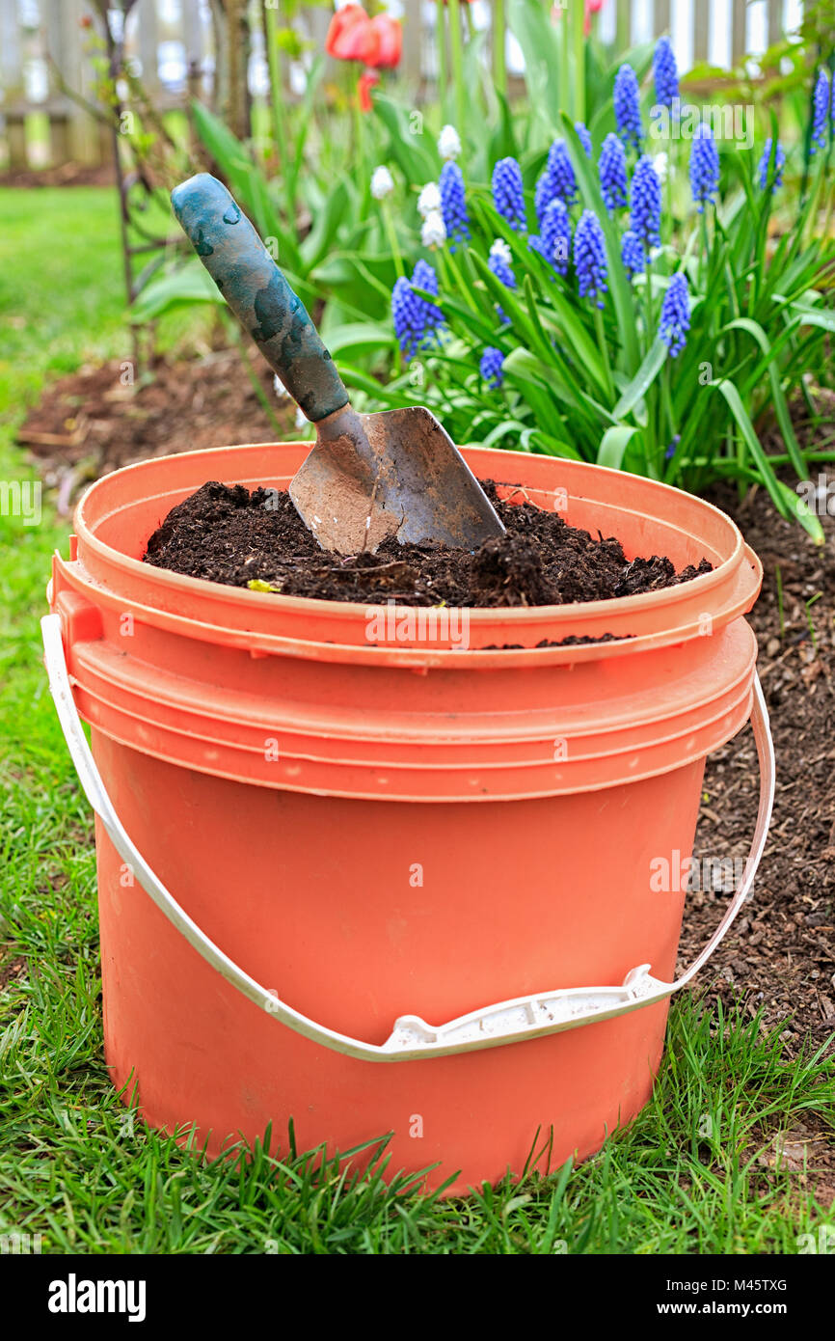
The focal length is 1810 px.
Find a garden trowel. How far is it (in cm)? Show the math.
Location: (349, 444)
Opposite edges: (177, 186), (435, 543)
Apparent span = √((435 − 177)² + (543 − 186)²) = 440 px
True span ≈ 22.0 cm
Distance from the camera = focal length × true span ÷ apparent span = 1810 × 22.0 ÷ 440 = 90.5 cm
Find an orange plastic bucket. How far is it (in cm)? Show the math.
Location: (392, 825)
Opposite edges: (98, 852), (768, 787)
Apparent span = √((768 − 98)² + (852 − 787)²) = 673 px
True span ≈ 29.2 cm
Distance from the camera = focal length × true span ÷ apparent span = 1810 × 29.2 ÷ 673 = 78.5 cm
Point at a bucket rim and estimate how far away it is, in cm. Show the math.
Location: (476, 615)
Opposite edges: (79, 539), (760, 577)
Apparent span = √((760 − 79)² + (577 − 539)²) = 682 px
True span ≈ 28.7 cm
Distance from the camera = focal length × true span ÷ apparent span = 1810 × 28.7 ÷ 682 = 76.2 cm
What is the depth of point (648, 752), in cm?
76.6
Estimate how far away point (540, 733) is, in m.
0.74
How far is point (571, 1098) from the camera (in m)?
0.84
